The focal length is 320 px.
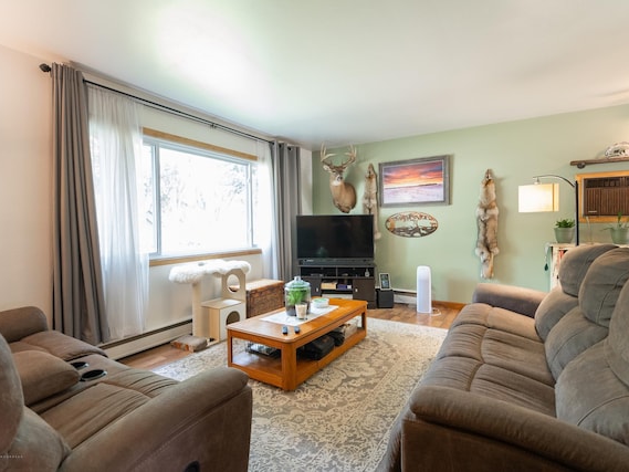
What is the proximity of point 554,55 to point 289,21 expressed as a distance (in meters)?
2.07

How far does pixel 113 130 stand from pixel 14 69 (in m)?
0.69

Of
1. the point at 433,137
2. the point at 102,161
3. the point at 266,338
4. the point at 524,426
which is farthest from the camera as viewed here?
the point at 433,137

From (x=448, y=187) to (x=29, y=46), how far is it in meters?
4.48

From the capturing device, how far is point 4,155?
7.36 feet

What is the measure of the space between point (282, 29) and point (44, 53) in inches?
71.6

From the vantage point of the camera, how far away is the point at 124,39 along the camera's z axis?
214 centimetres

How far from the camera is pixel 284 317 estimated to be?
8.59 feet

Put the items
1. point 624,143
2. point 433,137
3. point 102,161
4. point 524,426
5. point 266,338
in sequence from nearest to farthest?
point 524,426 < point 266,338 < point 102,161 < point 624,143 < point 433,137

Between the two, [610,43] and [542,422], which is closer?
[542,422]

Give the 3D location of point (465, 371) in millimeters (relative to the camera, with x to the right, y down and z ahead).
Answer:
(711, 640, 1495)

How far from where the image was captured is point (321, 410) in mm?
1946

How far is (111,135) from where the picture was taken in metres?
2.73

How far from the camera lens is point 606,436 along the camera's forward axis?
913 millimetres

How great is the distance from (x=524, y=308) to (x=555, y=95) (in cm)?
230

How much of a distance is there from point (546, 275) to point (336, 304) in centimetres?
276

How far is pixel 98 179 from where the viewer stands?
2.65 meters

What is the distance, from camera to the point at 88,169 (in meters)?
2.52

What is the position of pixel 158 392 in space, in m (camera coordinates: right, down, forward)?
(-0.68, 0.68, 1.37)

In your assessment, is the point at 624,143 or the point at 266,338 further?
the point at 624,143

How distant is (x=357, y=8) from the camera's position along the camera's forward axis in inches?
73.7

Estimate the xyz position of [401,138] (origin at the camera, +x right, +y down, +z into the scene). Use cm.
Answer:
(128, -144, 468)

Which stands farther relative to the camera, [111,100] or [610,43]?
[111,100]
